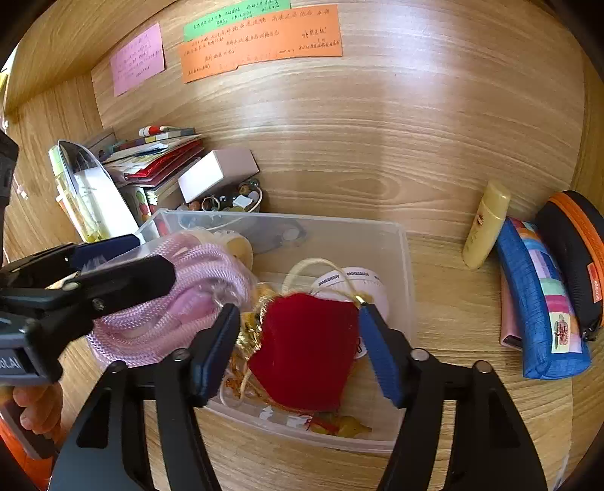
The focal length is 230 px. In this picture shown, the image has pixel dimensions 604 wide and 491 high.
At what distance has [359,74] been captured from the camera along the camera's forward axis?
178 mm

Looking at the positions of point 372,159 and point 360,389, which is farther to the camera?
point 372,159

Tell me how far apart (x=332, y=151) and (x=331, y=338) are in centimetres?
20.4

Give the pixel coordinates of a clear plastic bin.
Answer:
[406, 264]

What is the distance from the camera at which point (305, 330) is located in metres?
0.119

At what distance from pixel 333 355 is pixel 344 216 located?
8.06 inches

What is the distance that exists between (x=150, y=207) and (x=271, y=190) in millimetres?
158

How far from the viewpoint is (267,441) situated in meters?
0.127

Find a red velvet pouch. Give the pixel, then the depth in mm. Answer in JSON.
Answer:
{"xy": [305, 348], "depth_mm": 117}

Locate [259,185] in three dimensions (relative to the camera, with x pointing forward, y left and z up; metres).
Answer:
(0.297, 0.051, 0.087)

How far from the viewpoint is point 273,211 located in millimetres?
320

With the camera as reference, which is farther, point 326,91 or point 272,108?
point 272,108

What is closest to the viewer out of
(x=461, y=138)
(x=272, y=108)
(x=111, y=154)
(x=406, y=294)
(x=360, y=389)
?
(x=406, y=294)

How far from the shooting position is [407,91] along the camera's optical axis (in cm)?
17.3

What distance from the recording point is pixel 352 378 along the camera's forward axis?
0.518ft

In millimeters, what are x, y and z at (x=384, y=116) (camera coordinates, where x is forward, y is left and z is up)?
(200, -89, 139)

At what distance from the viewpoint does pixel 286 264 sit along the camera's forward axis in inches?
9.41

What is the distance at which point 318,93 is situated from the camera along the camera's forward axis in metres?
0.206

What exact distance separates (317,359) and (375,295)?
58 mm
